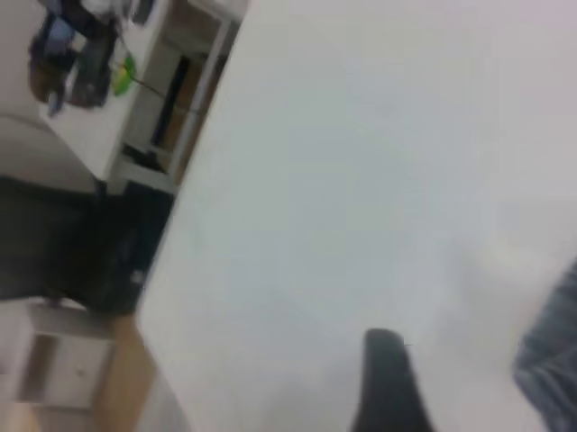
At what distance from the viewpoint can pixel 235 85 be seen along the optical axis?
68.7 cm

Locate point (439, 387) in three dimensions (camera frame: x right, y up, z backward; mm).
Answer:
(98, -105, -348)

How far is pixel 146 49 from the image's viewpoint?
5.021 feet

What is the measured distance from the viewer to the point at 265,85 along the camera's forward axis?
627mm

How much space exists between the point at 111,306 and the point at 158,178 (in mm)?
493

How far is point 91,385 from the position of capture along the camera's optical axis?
269.4 cm

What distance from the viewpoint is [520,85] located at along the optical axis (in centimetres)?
35.5

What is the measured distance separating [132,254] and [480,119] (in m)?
1.613

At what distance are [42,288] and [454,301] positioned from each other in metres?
1.684

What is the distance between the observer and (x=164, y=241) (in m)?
0.742

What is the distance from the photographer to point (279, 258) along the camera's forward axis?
1.708 ft

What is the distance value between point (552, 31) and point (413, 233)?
0.157 metres

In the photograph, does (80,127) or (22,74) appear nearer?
(80,127)

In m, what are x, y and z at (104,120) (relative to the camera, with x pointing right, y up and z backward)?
(-0.559, 0.314, -1.716)

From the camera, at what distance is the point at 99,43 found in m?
1.962

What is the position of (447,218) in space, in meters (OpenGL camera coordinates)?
(0.111, 0.002, -0.374)

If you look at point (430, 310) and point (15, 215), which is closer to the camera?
point (430, 310)

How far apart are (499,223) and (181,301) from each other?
16.51 inches

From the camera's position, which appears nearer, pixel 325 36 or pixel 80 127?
pixel 325 36

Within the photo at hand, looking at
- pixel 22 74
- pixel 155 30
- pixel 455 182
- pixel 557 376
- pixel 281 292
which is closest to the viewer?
pixel 557 376

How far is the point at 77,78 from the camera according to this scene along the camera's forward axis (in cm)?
210.3

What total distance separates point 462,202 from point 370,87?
15.5cm

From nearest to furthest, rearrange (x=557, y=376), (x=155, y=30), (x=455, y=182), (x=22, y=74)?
(x=557, y=376) → (x=455, y=182) → (x=155, y=30) → (x=22, y=74)
